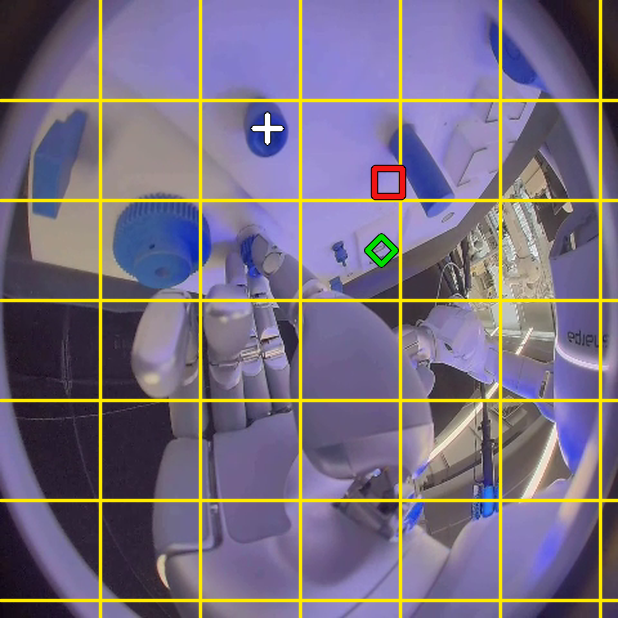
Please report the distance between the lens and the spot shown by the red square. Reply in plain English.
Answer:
The distance between the camera and the spot shown by the red square comes out to 10.4cm.
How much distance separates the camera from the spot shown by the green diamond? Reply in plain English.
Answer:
From the lens, the spot shown by the green diamond is about 22.4cm away.
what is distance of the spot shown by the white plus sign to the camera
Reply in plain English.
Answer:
The z-distance from the camera to the spot shown by the white plus sign is 4.0cm.
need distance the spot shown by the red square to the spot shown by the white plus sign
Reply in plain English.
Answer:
In the real scene, the spot shown by the red square and the spot shown by the white plus sign are separated by 10.0cm, point to point.
